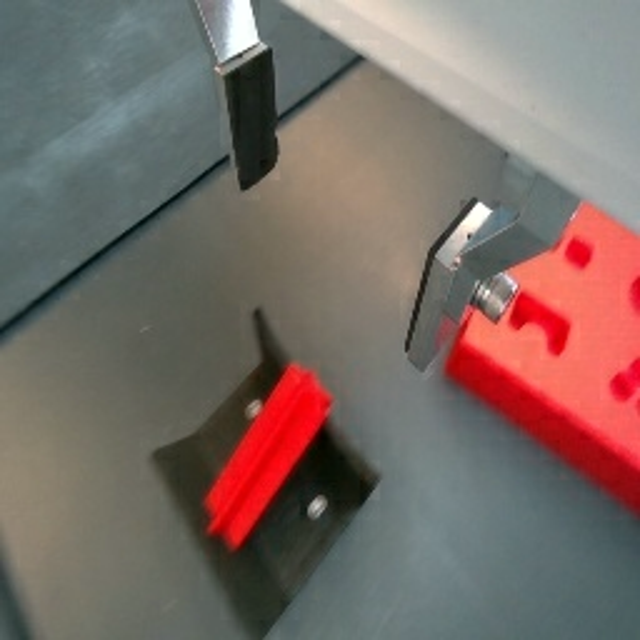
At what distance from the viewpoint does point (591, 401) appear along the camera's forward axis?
28.2 cm

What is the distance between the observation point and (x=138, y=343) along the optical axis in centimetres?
34.3

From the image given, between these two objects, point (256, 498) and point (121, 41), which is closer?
point (256, 498)

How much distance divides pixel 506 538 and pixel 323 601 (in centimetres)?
14.3

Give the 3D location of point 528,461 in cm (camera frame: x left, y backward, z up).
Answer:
(-17.6, -31.5, -8.7)

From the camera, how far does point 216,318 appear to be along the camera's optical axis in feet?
1.16

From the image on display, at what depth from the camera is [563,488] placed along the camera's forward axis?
308 millimetres

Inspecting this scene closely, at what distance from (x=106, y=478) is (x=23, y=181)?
0.676 feet

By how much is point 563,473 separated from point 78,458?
1.279 ft

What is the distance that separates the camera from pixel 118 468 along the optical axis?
30.6cm

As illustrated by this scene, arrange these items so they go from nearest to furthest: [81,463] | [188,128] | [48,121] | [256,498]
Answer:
[256,498] → [81,463] → [48,121] → [188,128]

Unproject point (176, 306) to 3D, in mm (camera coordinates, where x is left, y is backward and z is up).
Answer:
(125, -356, 9)

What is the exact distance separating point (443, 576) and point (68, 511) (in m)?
0.28

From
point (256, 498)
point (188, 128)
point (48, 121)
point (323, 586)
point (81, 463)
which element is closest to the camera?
point (256, 498)

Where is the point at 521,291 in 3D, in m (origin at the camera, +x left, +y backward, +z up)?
(-0.168, -0.313, 0.017)

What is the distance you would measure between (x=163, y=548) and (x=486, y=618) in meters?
0.24

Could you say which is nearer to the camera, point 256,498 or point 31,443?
point 256,498

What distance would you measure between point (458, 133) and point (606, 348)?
234 millimetres

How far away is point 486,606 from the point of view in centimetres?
27.9

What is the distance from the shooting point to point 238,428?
1.025ft

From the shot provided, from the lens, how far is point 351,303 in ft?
1.19

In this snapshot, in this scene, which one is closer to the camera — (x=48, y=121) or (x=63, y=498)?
(x=63, y=498)

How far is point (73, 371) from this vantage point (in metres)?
0.33
